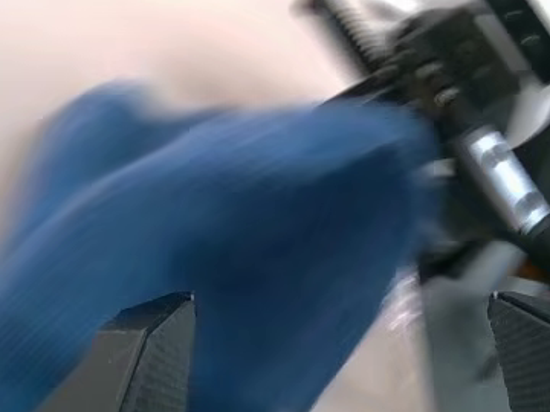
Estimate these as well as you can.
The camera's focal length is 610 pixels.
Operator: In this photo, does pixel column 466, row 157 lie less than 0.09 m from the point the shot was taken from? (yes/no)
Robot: No
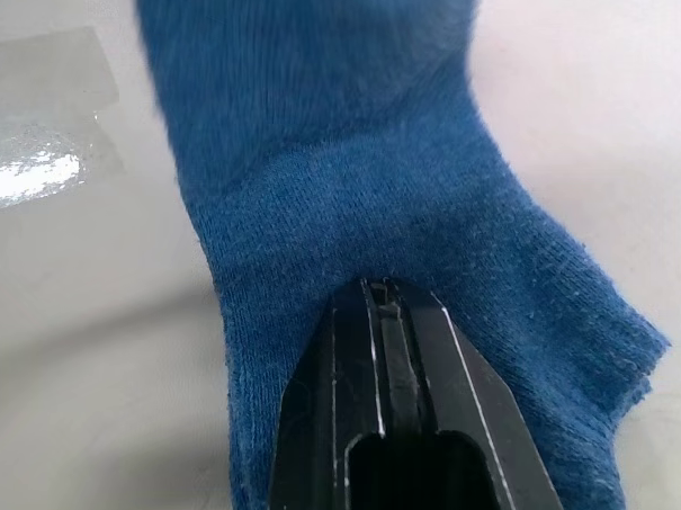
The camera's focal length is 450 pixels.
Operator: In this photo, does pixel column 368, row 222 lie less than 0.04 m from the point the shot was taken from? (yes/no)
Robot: No
